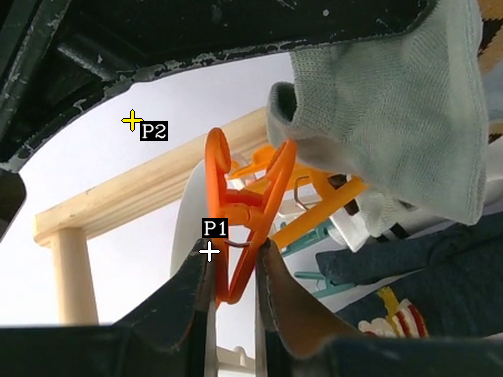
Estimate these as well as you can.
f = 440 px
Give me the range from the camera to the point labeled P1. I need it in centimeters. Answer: 13.0 cm
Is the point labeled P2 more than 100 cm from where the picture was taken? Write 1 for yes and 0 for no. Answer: 0
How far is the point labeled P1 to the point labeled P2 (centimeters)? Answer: 38.1 cm
